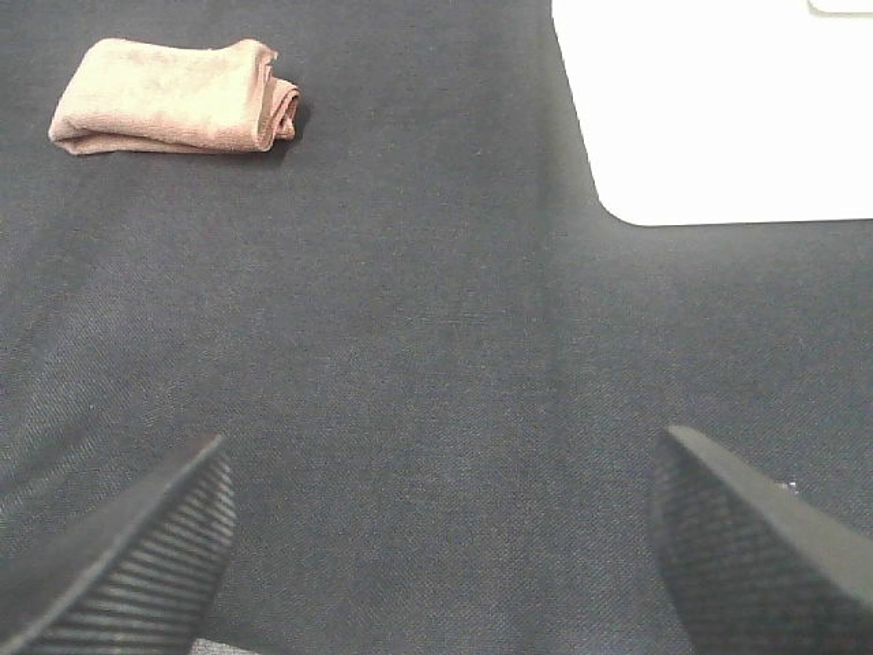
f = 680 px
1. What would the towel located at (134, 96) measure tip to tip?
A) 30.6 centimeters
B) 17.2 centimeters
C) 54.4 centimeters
B
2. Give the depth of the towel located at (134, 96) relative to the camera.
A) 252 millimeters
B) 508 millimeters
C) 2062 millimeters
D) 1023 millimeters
B
